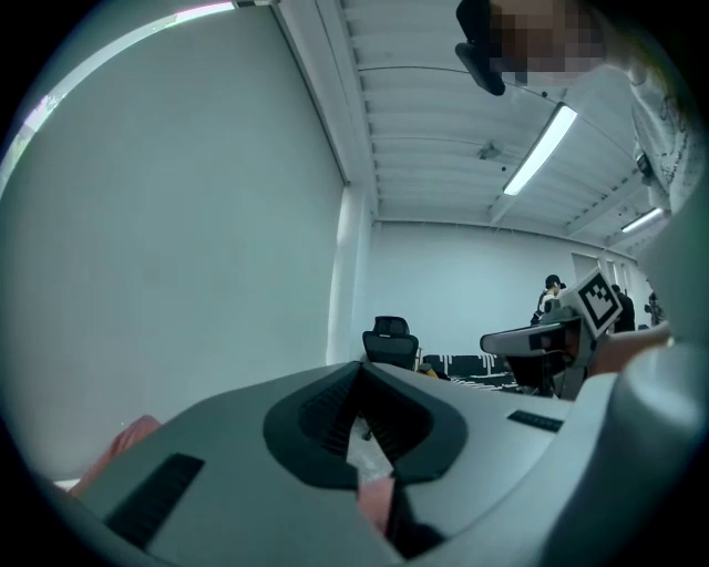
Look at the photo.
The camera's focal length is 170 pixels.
Give me the depth of the spot at <332, 133>. 3.5 feet
How far away does the spot at <437, 339> sit from the point where this was shot? 6.9 feet
Checking: how far is the spot at <491, 240> from my camera right now? 7.2 feet
Estimate depth: the spot at <370, 332>. 4.7 feet
What's the camera depth reading for the spot at <218, 184>? 1.3 feet
The spot at <468, 307> vs the spot at <207, 271>, which is nearer the lens? the spot at <207, 271>
